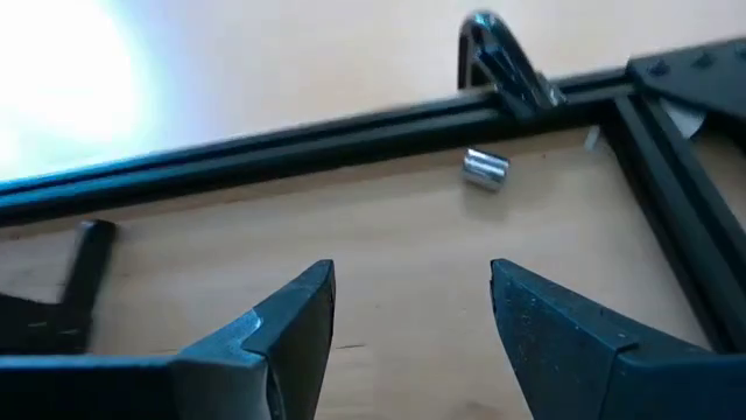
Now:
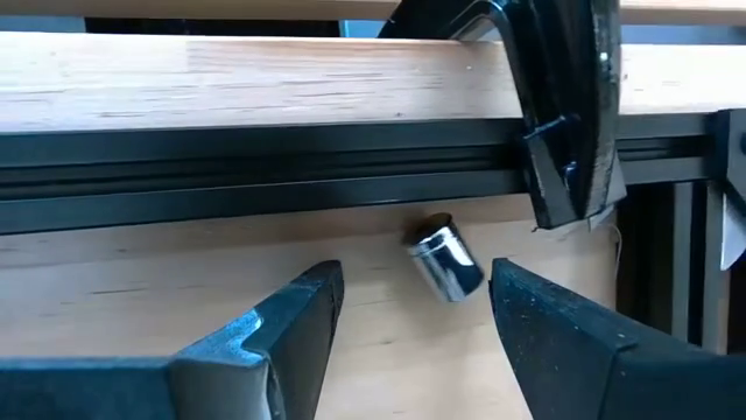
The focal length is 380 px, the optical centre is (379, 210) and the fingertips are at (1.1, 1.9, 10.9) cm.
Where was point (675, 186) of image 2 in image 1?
[615, 99]
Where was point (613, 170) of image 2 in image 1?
[552, 88]
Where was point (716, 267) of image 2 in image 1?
[679, 138]
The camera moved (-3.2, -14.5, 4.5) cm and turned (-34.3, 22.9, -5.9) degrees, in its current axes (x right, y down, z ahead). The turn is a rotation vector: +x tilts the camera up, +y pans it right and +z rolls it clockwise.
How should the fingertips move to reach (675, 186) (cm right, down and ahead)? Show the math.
Same point in image 1: (615, 99)
Lens distortion: small
Without the rotation = (615, 99) rotated by (34.3, -22.9, 5.9) degrees = (512, -160)
Parallax in y = -160 - 186 = -346 px
Pixels from centre = -160 - 210 = -370 px
Depth = (focal length · move down - pixels from centre · move ahead) / parallax = (380 · (-14.5) - (-370) · 4.5) / (-346) = (-5510 - (-1665)) / (-346) = -3845 / (-346) = 11.1 cm
Right of the camera ≈ 8.8 cm
Down from the camera ≈ -0.7 cm
From the fingertips = (right, down, depth) - fingertips = (8.8, -0.7, 11.1) - (1.1, 1.9, 10.9) = (7.7, -2.6, 0.2) cm
Between the fingers? no
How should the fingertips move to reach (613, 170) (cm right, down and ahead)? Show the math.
Same point in image 1: (552, 88)
Lens distortion: small
Without the rotation = (552, 88) rotated by (34.3, -22.9, 5.9) degrees = (453, -209)
Parallax in y = -209 - 170 = -379 px
Pixels from centre = -209 - 210 = -419 px
Depth = (focal length · move down - pixels from centre · move ahead) / parallax = (380 · (-14.5) - (-419) · 4.5) / (-379) = (-5510 - (-1885.5)) / (-379) = -3624.5 / (-379) = 9.6 cm
Right of the camera = (x - centre x) · depth / focal length = (613 - 379) · 9.6 / 380 = 5.9 cm
Down from the camera = (y - centre y) · depth / focal length = (170 - 210) · 9.6 / 380 = -1.0 cm
From the fingertips = (right, down, depth) - fingertips = (5.9, -1.0, 9.6) - (1.1, 1.9, 10.9) = (4.8, -2.9, -1.3) cm
Between the fingers? no
